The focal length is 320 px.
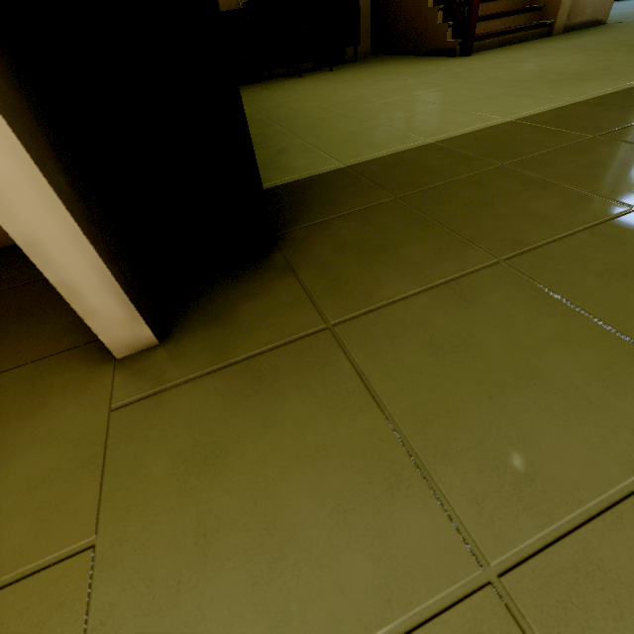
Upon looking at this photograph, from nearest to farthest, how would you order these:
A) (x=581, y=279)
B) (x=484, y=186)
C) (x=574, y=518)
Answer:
1. (x=574, y=518)
2. (x=581, y=279)
3. (x=484, y=186)

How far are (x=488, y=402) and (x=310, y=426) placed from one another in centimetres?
32

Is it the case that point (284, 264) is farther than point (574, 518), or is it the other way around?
point (284, 264)

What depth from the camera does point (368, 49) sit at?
5.04 metres

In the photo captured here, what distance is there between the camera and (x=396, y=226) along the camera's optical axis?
3.43 feet

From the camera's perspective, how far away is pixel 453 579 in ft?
1.30

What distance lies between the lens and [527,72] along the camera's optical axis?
8.35 feet

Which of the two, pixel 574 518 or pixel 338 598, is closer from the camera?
pixel 338 598

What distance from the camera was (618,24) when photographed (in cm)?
397

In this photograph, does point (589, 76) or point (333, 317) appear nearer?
point (333, 317)

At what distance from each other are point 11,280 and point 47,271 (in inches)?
30.3

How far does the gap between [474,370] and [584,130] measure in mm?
1591

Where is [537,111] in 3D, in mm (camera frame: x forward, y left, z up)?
(1764, -1226, 1144)

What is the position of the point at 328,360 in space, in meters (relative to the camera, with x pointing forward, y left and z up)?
(0.67, -0.02, -0.09)

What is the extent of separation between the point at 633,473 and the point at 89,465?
87 cm

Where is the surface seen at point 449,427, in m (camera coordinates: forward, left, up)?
(0.54, -0.22, -0.19)

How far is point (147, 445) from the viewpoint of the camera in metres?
0.58

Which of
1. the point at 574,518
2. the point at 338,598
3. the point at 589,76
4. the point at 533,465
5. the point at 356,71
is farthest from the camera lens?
the point at 356,71

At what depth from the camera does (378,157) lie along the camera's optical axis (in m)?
1.55

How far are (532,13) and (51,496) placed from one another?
6.11 m

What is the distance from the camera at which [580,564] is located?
0.39 metres

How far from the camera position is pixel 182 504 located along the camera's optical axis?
1.64 feet

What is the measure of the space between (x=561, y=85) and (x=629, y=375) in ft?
8.20
